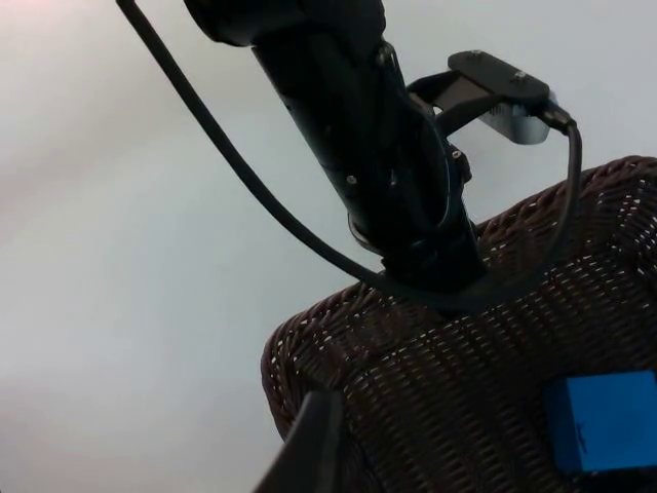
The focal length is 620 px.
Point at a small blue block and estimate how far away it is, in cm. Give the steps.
Position in the image: (601, 416)
Edges: (599, 376), (608, 470)
Size in pixels = sqrt((608 - 599)^2 + (470 - 376)^2) = 94 px
Real size: about 5.1 cm
Depth = focal length * real size / size in pixels = 620 * 5.1 / 94 = 33.6 cm
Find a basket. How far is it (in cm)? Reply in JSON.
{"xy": [446, 418], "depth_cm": 41.0}
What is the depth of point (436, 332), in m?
0.434
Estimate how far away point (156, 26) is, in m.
0.572
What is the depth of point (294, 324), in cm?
38.4
